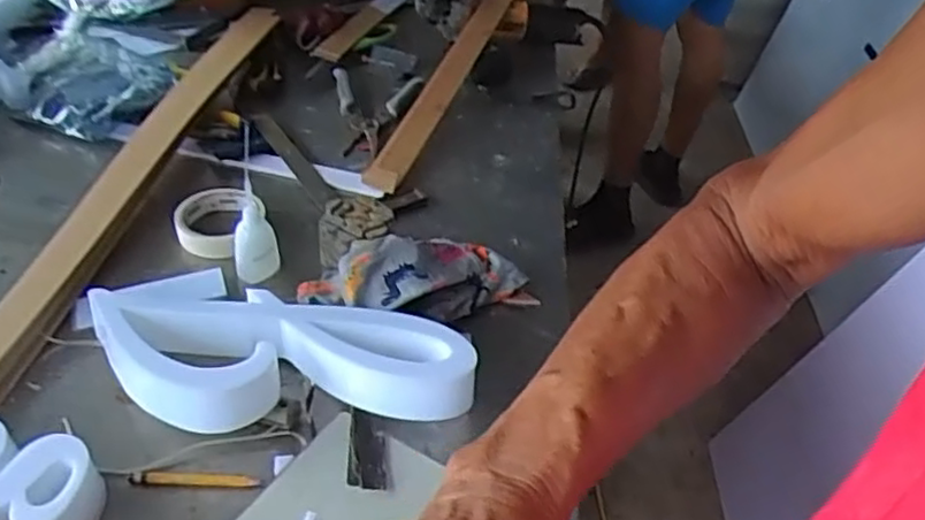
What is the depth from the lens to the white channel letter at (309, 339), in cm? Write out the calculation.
Opposite edges: (107, 358), (464, 337)
True size across the view ≈ 29.3 cm
Apparent size = sqrt((464 - 107)^2 + (358 - 337)^2) = 358 px
Focal length ≈ 780 px
Distance from the camera = focal length * true size / apparent size = 780 * 29.3 / 358 = 63.8 cm
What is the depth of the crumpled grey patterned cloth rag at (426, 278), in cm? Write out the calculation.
Opposite edges: (297, 298), (528, 278)
True size across the view ≈ 21.7 cm
Apparent size = sqrt((528 - 297)^2 + (298 - 278)^2) = 232 px
Distance from the camera = focal length * true size / apparent size = 780 * 21.7 / 232 = 73.0 cm
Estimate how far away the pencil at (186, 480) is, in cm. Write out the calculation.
Opposite edges: (129, 477), (260, 482)
True size across the view ≈ 9.9 cm
Apparent size = sqrt((260 - 129)^2 + (482 - 477)^2) = 131 px
Distance from the camera = focal length * true size / apparent size = 780 * 9.9 / 131 = 58.9 cm
